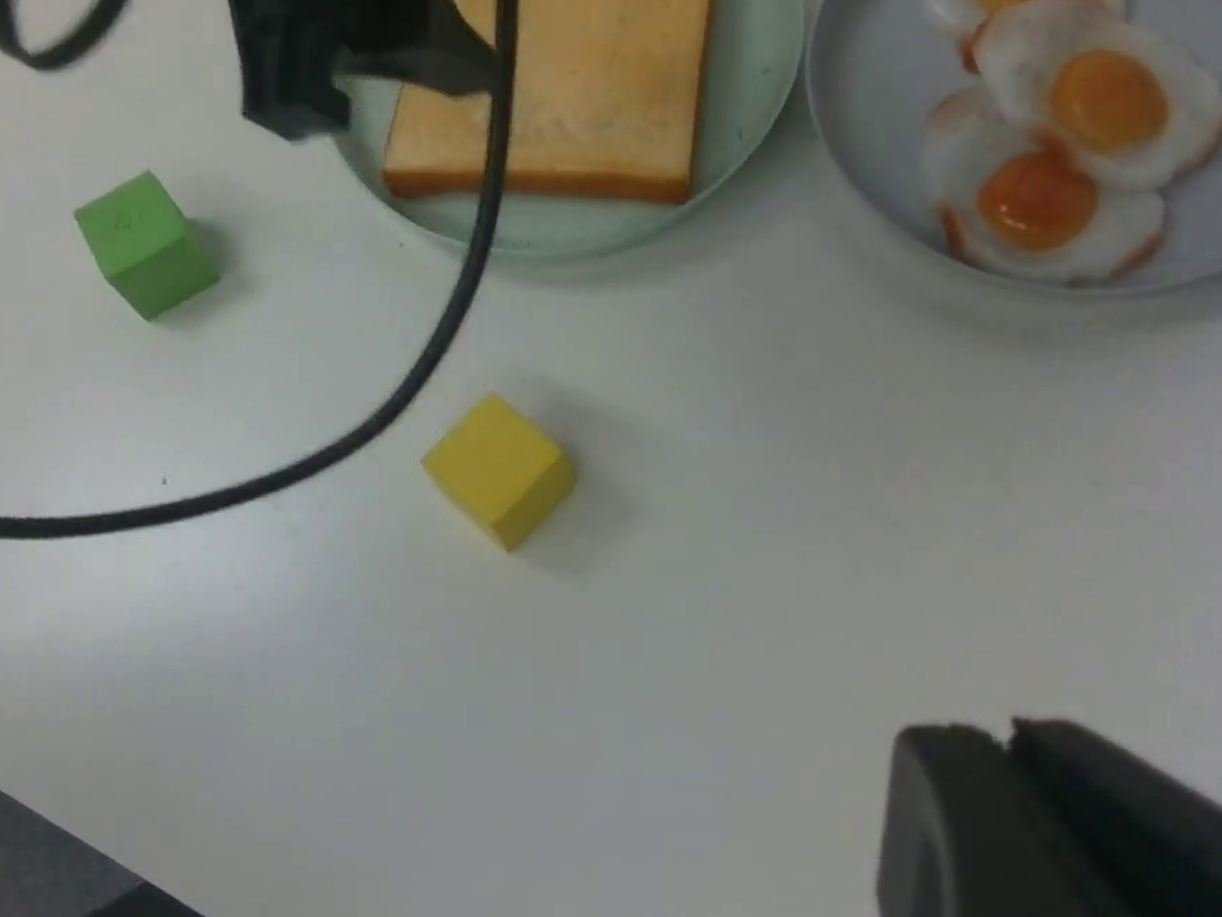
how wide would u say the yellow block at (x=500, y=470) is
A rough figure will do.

4cm

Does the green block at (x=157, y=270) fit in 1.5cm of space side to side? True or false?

false

